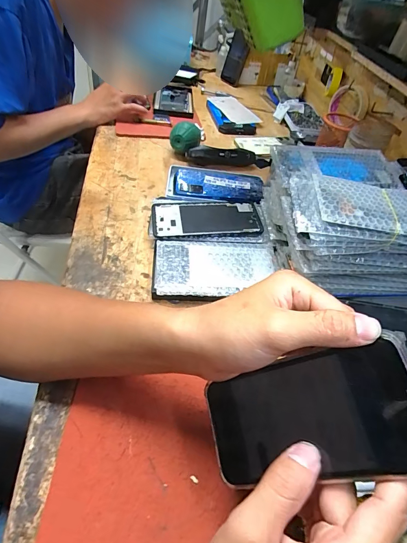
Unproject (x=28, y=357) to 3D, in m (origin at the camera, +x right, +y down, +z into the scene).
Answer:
(-0.149, 0.072, 0.280)

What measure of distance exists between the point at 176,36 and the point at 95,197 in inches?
23.64

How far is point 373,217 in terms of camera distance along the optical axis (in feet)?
1.12

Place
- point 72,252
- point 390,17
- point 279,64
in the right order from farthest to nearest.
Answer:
point 279,64, point 390,17, point 72,252

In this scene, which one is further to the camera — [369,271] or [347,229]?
[369,271]

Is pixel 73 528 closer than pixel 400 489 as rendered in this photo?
No

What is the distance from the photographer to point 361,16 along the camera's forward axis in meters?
0.58

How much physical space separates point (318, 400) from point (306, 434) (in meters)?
0.02

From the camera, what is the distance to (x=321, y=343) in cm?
19.4

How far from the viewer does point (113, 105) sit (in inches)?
25.40

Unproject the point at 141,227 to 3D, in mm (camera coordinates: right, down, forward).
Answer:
(-95, -67, 490)

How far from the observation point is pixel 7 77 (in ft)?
1.67

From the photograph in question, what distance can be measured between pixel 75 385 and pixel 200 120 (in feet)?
2.12

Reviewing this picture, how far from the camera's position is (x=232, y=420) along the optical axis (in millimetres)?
250

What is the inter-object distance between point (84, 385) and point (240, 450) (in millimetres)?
169

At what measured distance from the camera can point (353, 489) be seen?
0.662ft

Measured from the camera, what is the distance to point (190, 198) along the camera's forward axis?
1.709 ft

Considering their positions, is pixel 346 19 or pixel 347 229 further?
pixel 346 19

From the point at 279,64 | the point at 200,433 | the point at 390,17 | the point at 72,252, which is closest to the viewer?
the point at 200,433

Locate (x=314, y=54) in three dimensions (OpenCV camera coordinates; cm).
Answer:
(29.6, -57.8, 82.6)

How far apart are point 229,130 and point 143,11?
0.40 m

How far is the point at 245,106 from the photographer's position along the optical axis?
0.83m

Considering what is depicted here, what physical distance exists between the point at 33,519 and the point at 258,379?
0.20 metres
